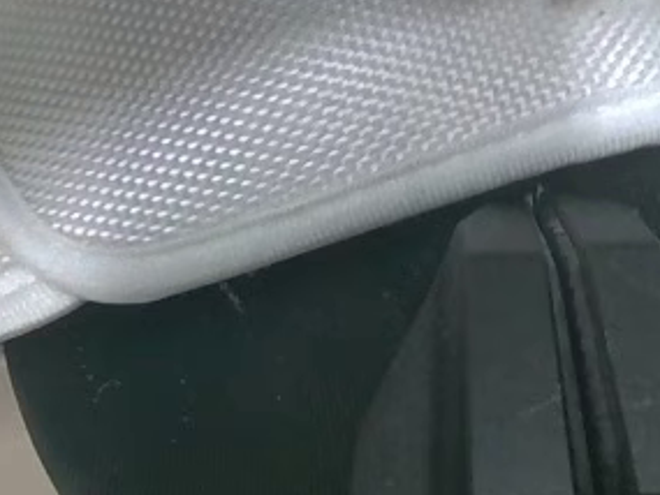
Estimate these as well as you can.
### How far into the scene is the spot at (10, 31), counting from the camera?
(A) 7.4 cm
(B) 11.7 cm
B

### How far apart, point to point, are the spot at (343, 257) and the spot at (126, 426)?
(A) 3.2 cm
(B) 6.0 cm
A

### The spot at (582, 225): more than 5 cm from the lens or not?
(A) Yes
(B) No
A

